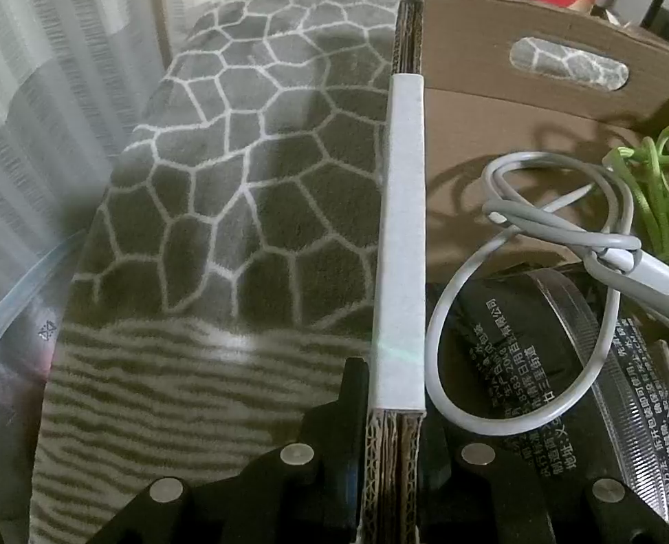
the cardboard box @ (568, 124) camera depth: 18.6 cm
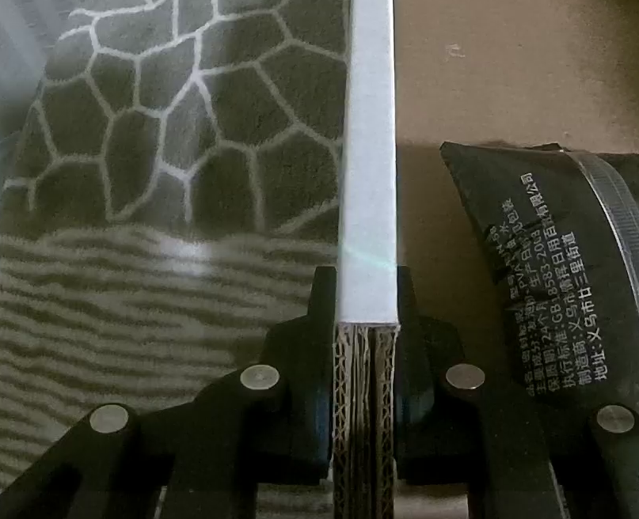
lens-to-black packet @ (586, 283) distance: 9.4 cm
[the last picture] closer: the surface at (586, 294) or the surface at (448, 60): The surface at (586, 294)
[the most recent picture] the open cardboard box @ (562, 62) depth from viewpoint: 16.1 cm
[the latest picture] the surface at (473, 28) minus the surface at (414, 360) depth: 7.9 cm
